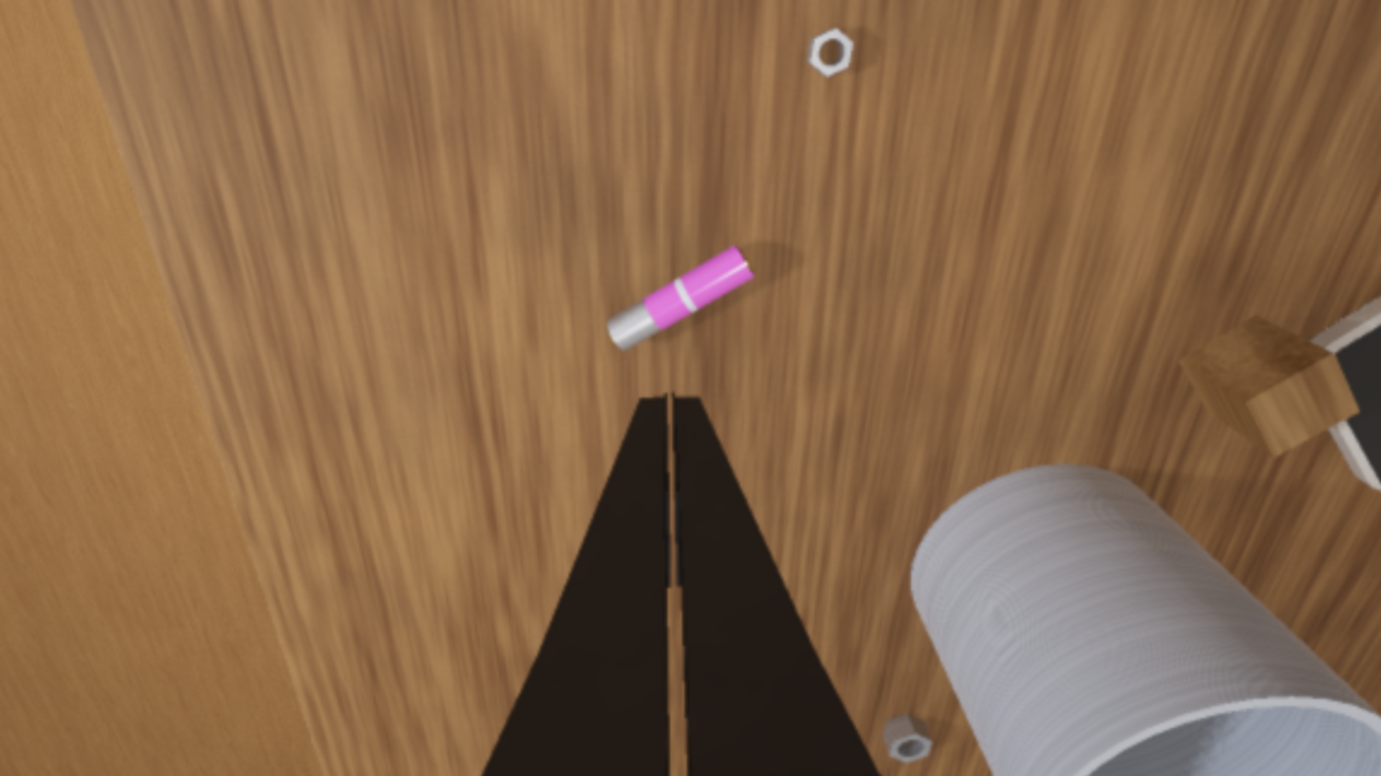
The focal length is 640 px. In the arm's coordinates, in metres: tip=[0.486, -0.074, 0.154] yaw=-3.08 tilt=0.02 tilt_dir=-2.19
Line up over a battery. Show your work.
Battery: pixel (680, 297)
Spot straight below the gripper: (662, 269)
Error right in the image ≈ 0.005 m
Error up in the image ≈ -0.005 m
Image right, in the arm's axes = (cos(yaw), sin(yaw)) = (cos(-3.08), sin(-3.08)) = (-0.998, -0.062)
Image up, in the arm's axes = (-sin(yaw), cos(yaw)) = (0.062, -0.998)
Move = error right × image right + error up × image up = 0.005 × (-0.998, -0.062) + (-0.005) × (0.062, -0.998) = (-0.005, 0.005) m
New position = tip + move = (0.486, -0.074) + (-0.005, 0.005) = (0.481, -0.069) m
Length of the move = √((-0.005)² + 0.005²) = 0.007 m
Lined up before the move (within 0.02 m)? 0.007 < 0.02, so yes
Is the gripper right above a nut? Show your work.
Nut: pixel (842, 51)
Spot straight below the gripper: (662, 269)
Error right in the image ≈ 0.048 m
Error up in the image ≈ 0.058 m
Image right, in the arm's axes = (cos(yaw), sin(yaw)) = (cos(-3.08), sin(-3.08)) = (-0.998, -0.062)
Image up, in the arm's axes = (-sin(yaw), cos(yaw)) = (0.062, -0.998)
Move = error right × image right + error up × image up = 0.048 × (-0.998, -0.062) + 0.058 × (0.062, -0.998) = (-0.044, -0.061) m
New position = tip + move = (0.486, -0.074) + (-0.044, -0.061) = (0.442, -0.135) m
Length of the move = √((-0.044)² + (-0.061)²) = 0.075 m
Lined up (within 0.02 m)? 0.075 ≥ 0.02, so no
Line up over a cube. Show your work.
Cube: pixel (1271, 384)
Spot straight below the gripper: (662, 269)
Error right in the image ≈ 0.170 m
Error up in the image ≈ -0.032 m
Image right, in the arm's axes = (cos(yaw), sin(yaw)) = (cos(-3.08), sin(-3.08)) = (-0.998, -0.062)
Image up, in the arm's axes = (-sin(yaw), cos(yaw)) = (0.062, -0.998)
Move = error right × image right + error up × image up = 0.170 × (-0.998, -0.062) + (-0.032) × (0.062, -0.998) = (-0.172, 0.021) m
New position = tip + move = (0.486, -0.074) + (-0.172, 0.021) = (0.314, -0.053) m
Length of the move = √((-0.172)² + 0.021²) = 0.173 m
Lined up before the move (within 0.02 m)? 0.173 ≥ 0.02, so no
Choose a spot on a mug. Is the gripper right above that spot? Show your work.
Mug: pixel (1129, 656)
Spot straight below the gripper: (662, 269)
Error right in the image ≈ 0.112 m
Error up in the image ≈ -0.081 m
Image right, in the arm's axes = (cos(yaw), sin(yaw)) = (cos(-3.08), sin(-3.08)) = (-0.998, -0.062)
Image up, in the arm's axes = (-sin(yaw), cos(yaw)) = (0.062, -0.998)
Move = error right × image right + error up × image up = 0.112 × (-0.998, -0.062) + (-0.081) × (0.062, -0.998) = (-0.117, 0.074) m
New position = tip + move = (0.486, -0.074) + (-0.117, 0.074) = (0.369, 0.000) m
Length of the move = √((-0.117)² + 0.074²) = 0.138 m
Lined up (within 0.02 m)? 0.138 ≥ 0.02, so no
